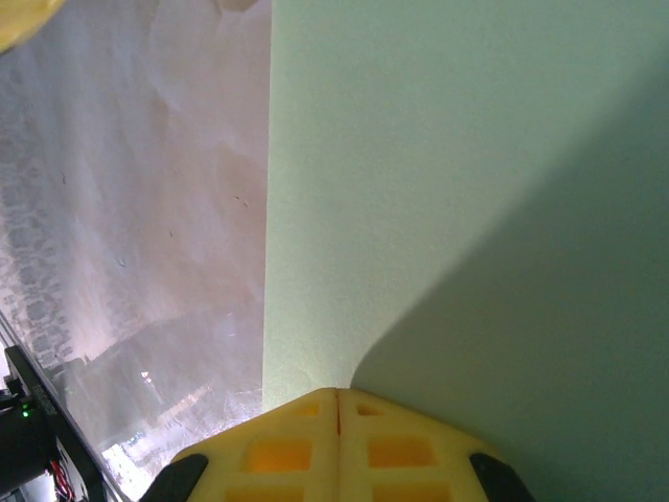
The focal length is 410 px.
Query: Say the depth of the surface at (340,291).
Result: 8.5 centimetres
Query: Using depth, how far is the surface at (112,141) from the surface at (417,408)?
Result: 13.0 centimetres
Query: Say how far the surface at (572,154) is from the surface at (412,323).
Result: 3.8 centimetres
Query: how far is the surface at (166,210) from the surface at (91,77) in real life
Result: 5.8 centimetres
